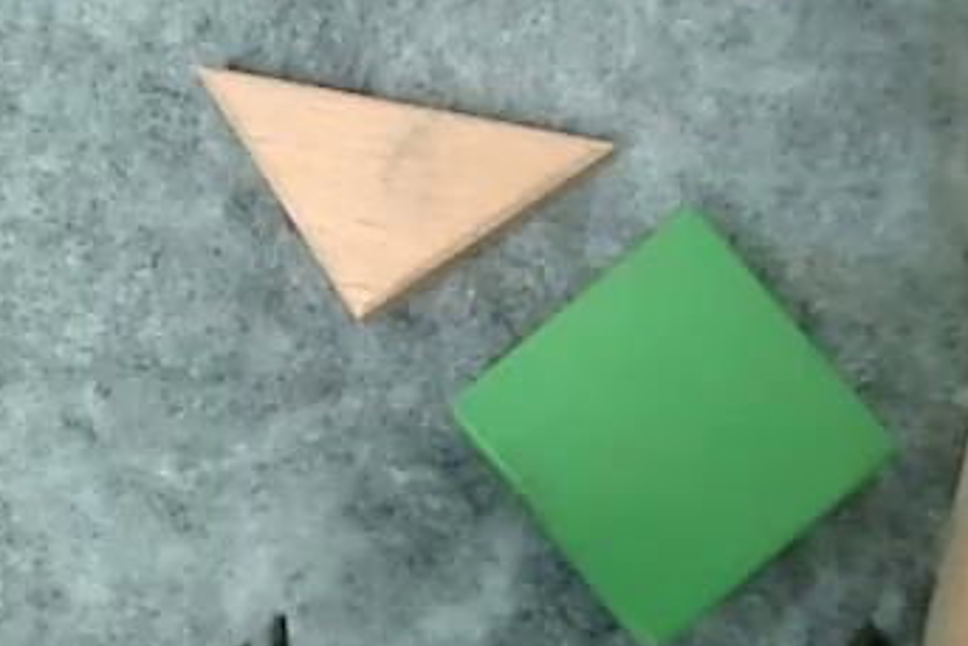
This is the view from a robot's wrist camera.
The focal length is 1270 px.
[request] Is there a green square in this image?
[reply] Yes.
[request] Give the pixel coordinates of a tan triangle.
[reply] (x=396, y=179)
